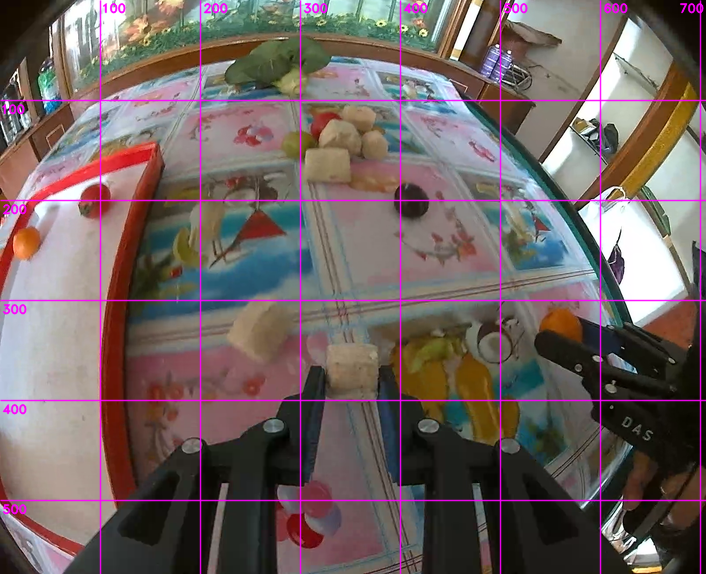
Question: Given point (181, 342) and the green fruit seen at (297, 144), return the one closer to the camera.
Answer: The closer one is point (181, 342).

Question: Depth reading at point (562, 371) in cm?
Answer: Point (562, 371) sits about 16.1 cm away.

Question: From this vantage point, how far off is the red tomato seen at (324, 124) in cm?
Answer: Depth: 19.8 cm.

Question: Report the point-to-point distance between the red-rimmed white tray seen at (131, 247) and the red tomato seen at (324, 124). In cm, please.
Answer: Approximately 18.1 cm.

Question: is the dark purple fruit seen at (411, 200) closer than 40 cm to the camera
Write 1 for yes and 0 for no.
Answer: 1

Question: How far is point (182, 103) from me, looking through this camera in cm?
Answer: Somewhere near 24.4 cm.

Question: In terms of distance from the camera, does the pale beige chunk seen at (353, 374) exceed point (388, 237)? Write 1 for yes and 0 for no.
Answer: 0

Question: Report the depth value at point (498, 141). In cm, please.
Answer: Point (498, 141) sits about 33.3 cm away.

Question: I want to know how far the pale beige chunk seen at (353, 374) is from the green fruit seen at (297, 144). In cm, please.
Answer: ~18.1 cm

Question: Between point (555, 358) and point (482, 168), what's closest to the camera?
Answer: Looks like point (555, 358).

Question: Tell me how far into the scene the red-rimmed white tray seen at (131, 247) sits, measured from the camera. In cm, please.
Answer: Its depth is about 12.3 cm.

